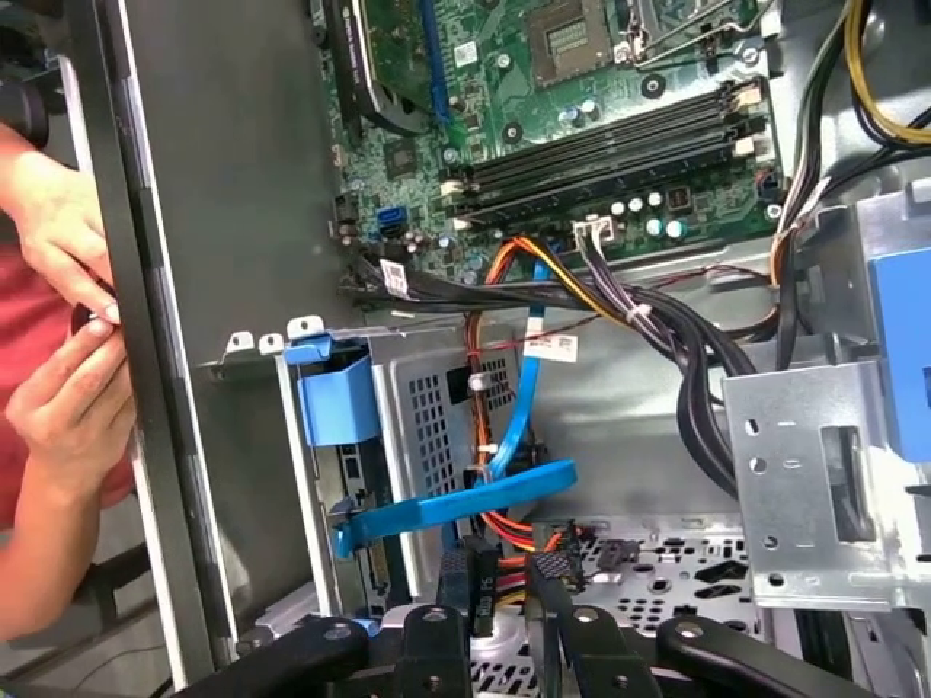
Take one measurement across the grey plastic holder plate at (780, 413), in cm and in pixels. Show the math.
Actual size ~ 6.0 cm
Edge pixels: (811, 368), (845, 609)
Apparent size = sqrt((845 - 811)**2 + (609 - 368)**2) = 243 px
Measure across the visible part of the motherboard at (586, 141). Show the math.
Actual size ~ 25.1 cm
Edge pixels: (333, 141), (774, 141)
Apparent size = 774 - 333 = 441 px
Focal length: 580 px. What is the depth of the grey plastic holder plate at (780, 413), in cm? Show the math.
Distance from the camera = focal length * actual size / apparent size = 580 * 6.0 / 243 = 14.3 cm
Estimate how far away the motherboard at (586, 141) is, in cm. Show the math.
Distance from the camera = focal length * actual size / apparent size = 580 * 25.1 / 441 = 33.0 cm
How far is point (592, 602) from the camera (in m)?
0.25
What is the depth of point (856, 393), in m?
0.14
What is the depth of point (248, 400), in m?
0.28
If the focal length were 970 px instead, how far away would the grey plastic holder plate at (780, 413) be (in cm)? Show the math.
Distance from the camera = focal length * actual size / apparent size = 970 * 6.0 / 243 = 24.0 cm
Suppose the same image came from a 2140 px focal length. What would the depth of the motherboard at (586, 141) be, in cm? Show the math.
Distance from the camera = focal length * actual size / apparent size = 2140 * 25.1 / 441 = 121.8 cm
